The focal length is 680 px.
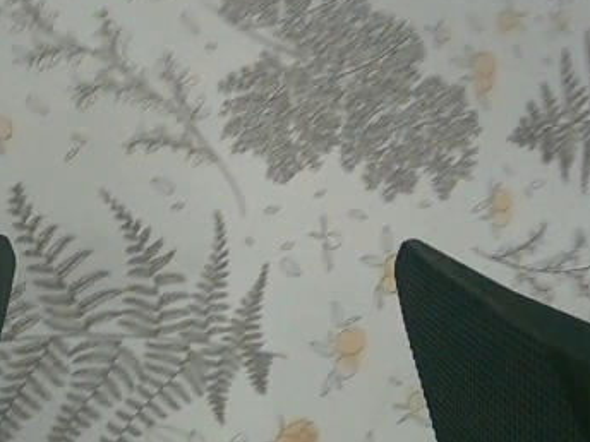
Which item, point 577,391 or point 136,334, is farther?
point 136,334

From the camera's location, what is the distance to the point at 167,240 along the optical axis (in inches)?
9.31

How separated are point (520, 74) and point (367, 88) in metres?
0.081

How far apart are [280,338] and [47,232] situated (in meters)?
0.097

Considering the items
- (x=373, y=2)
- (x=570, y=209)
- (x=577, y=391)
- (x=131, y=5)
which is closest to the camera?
(x=577, y=391)

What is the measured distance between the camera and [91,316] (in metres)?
0.226

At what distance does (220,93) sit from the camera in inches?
9.53

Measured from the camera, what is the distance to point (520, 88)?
1.016ft

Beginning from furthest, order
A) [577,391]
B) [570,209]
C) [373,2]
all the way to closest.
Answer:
[570,209] → [373,2] → [577,391]

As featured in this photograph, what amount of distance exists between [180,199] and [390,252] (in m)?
0.092

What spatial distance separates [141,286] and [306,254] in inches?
2.60

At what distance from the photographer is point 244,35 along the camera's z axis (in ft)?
0.804

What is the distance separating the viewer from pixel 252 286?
254 millimetres

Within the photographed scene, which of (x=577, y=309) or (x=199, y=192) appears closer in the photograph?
(x=199, y=192)

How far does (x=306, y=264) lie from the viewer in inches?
10.40

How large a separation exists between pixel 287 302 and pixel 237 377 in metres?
0.034

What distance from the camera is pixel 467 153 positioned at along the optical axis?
0.298 meters

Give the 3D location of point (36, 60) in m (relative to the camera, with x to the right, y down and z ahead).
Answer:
(-0.085, -0.053, 0.210)

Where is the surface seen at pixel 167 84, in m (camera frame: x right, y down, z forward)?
(-0.045, -0.048, 0.232)

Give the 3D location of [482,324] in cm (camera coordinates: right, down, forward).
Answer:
(2.8, 1.6, 10.9)

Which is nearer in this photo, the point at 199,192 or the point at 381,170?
the point at 199,192

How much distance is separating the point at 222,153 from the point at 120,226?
46 mm

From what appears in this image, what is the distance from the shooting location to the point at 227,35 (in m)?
0.242
